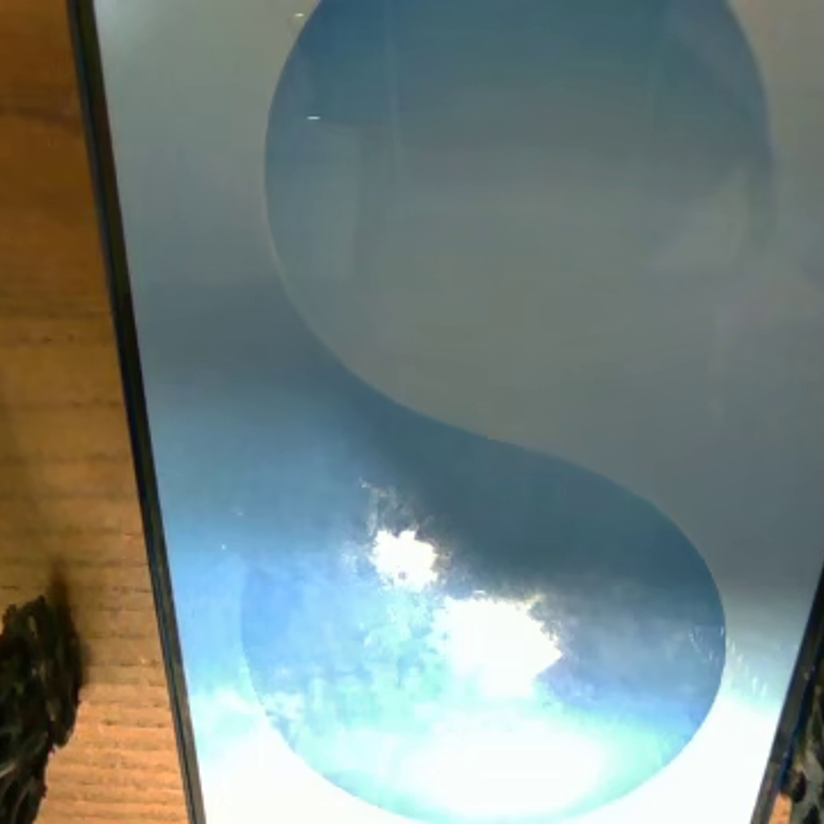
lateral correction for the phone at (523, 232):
Right.
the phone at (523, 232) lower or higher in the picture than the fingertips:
Higher.
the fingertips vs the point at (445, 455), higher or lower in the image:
Lower.
